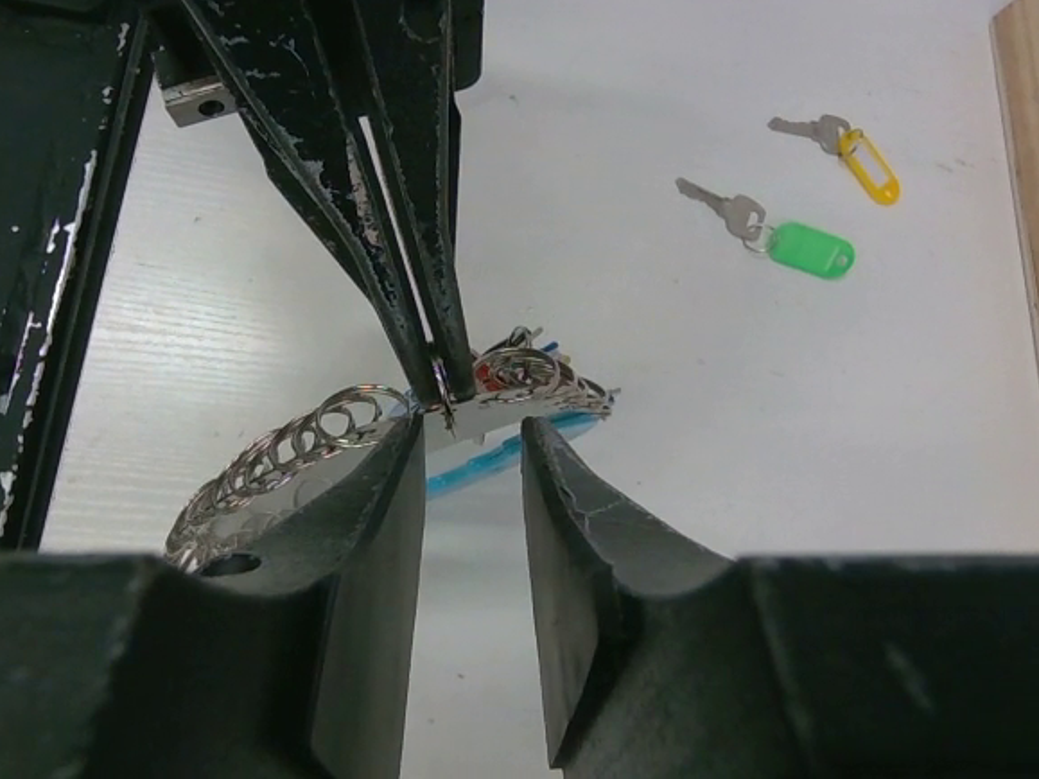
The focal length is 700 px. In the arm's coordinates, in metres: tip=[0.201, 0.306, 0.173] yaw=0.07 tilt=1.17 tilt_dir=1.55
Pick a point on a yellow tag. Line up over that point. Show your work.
Yellow tag: at (867, 164)
Where the gripper would land: (393, 488)
Error right in the image ≈ 0.265 m
Error up in the image ≈ 0.188 m
Image right, in the arm's axes = (cos(yaw), sin(yaw)) = (cos(0.07), sin(0.07)) = (0.998, 0.070)
Image up, in the arm's axes = (-sin(yaw), cos(yaw)) = (-0.070, 0.998)
Move = error right × image right + error up × image up = 0.265 × (0.998, 0.070) + 0.188 × (-0.070, 0.998) = (0.251, 0.206) m
Goal = tip + move = (0.201, 0.306) + (0.251, 0.206) = (0.452, 0.512) m
Distance to move = √(0.251² + 0.206²) = 0.325 m
Lined up before moving (within 0.02 m)? 0.325 ≥ 0.02, so no
